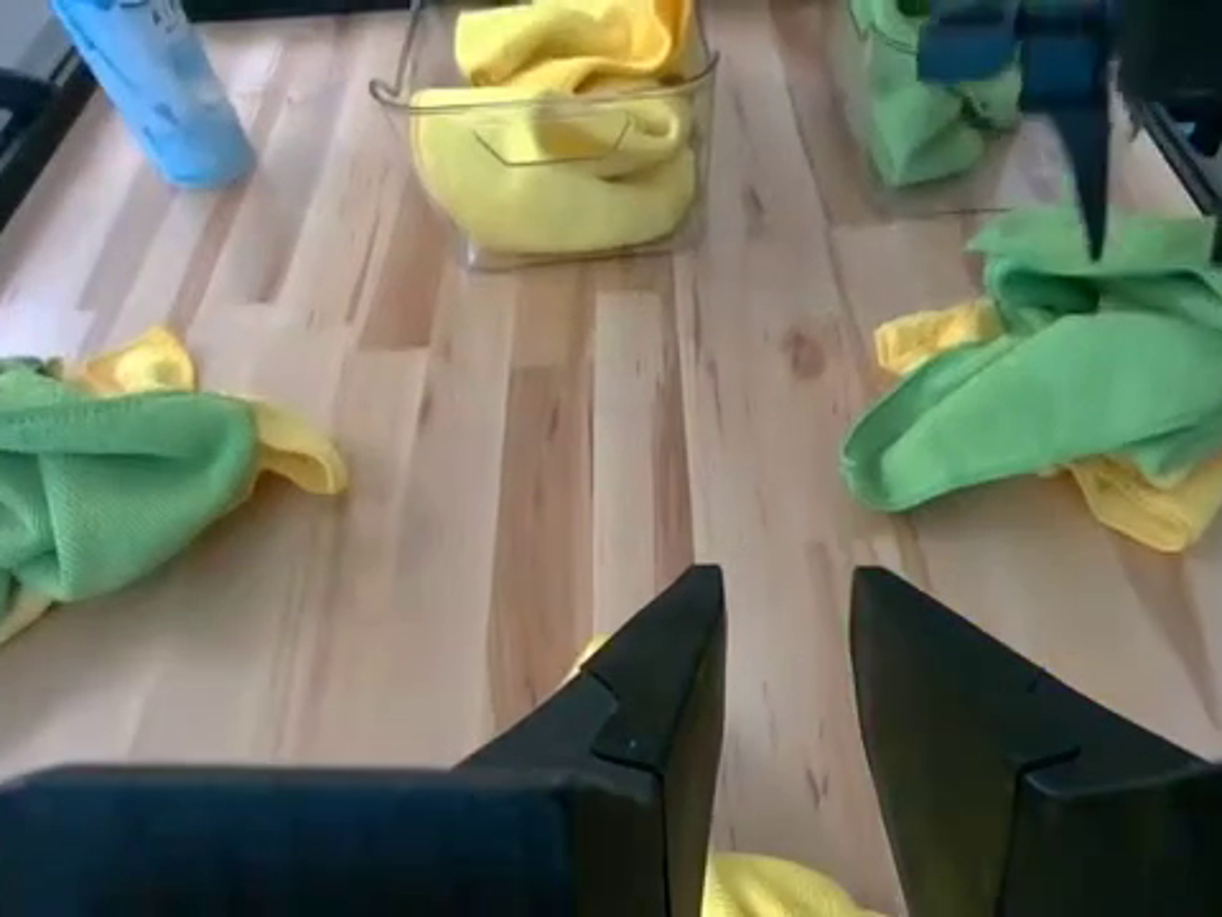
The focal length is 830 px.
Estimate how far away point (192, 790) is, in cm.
3.5
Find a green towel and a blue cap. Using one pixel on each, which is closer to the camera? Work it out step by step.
Green towel: at (1085, 370), depth ≈ 33.5 cm
Blue cap: at (156, 92), depth ≈ 46.9 cm
Compare the depths: 33.5 < 46.9
Answer: green towel
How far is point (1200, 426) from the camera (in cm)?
33.4
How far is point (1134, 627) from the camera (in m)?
0.337
